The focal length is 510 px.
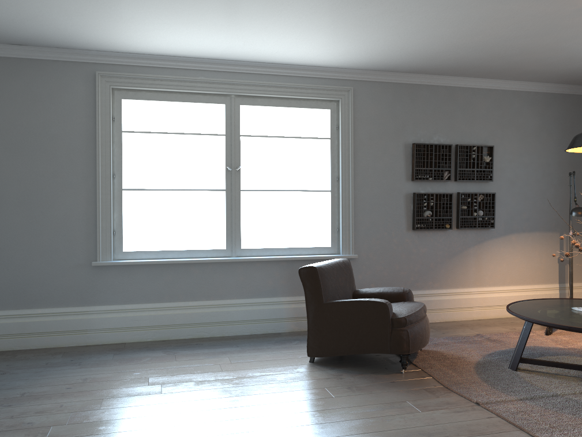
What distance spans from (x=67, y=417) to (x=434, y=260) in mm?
4048

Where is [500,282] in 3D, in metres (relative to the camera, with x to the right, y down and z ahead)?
(2.45, 0.74, 5.96)

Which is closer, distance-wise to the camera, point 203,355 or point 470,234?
point 203,355

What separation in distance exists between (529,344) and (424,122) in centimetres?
255

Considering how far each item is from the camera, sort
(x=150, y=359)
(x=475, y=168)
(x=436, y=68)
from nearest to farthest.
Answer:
(x=150, y=359)
(x=436, y=68)
(x=475, y=168)

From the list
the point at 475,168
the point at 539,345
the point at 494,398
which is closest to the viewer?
the point at 494,398

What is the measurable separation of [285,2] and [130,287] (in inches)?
116

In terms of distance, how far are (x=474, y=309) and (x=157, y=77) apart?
423cm

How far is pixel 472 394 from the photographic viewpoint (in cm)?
339

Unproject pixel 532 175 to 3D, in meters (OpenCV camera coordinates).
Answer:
(2.86, -0.51, 6.07)

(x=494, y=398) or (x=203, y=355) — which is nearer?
(x=494, y=398)

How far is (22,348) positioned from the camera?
4634 millimetres

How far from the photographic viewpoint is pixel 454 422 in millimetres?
2958

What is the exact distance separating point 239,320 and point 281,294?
0.51 metres

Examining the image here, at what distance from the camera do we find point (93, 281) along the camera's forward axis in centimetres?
483

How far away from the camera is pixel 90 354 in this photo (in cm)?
445

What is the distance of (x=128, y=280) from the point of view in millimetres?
4909

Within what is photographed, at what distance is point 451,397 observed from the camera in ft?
11.0

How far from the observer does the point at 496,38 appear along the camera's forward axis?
447 centimetres

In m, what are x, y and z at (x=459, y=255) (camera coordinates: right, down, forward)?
(1.92, 0.42, 5.82)

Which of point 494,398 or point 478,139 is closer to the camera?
point 494,398

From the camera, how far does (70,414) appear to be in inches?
123

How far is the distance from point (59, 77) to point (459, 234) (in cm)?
446
